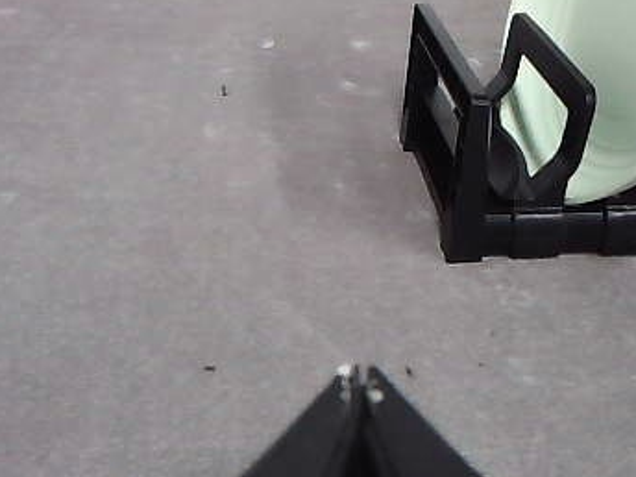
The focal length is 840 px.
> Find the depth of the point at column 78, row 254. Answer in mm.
363 millimeters
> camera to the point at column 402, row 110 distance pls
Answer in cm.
50 centimeters
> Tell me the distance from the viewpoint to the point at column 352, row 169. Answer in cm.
44 centimeters
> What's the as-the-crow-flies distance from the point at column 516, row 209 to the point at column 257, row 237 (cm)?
12 centimeters
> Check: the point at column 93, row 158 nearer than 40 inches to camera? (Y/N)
Y
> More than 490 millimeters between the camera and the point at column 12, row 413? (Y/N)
N
